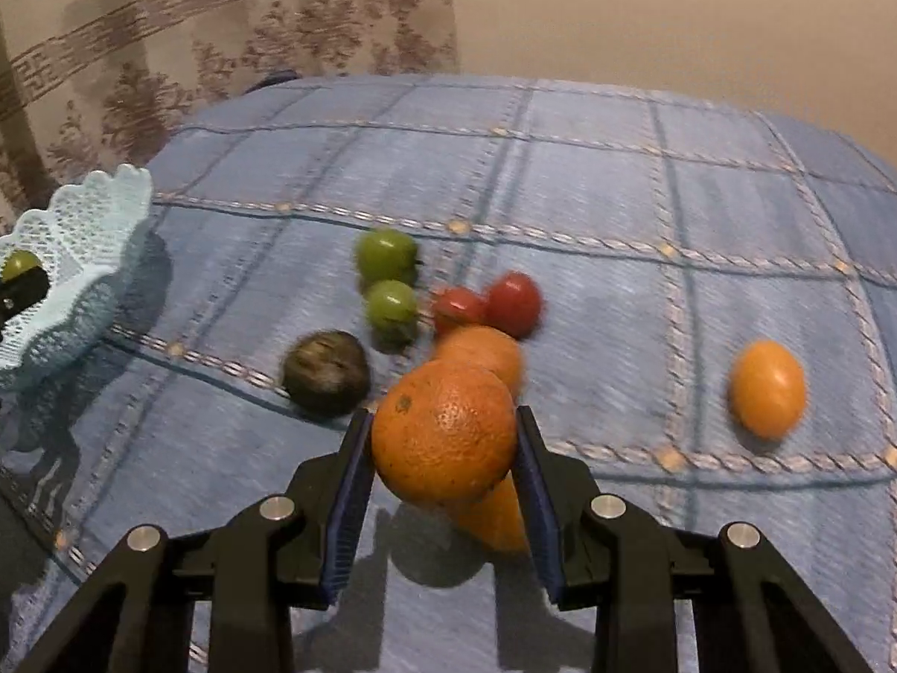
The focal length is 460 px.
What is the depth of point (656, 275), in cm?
23.5
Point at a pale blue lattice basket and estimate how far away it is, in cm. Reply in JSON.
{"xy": [88, 240], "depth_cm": 29.4}
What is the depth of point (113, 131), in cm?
41.9
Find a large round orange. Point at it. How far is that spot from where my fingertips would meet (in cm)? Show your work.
Where the fingertips would meet: at (446, 431), depth ≈ 12.9 cm
Large round orange: at (444, 429), depth ≈ 9.9 cm
Forward = object depth - fingertip depth = 9.9 - 12.9 = -3.0 cm
Right of the fingertips ≈ -0.1 cm
Down from the fingertips ≈ -0.9 cm
Distance = √(forward² + right² + down²) = √((-3.0)² + (-0.1)² + (-0.9)²) = 3.1 cm
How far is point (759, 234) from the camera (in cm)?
24.5
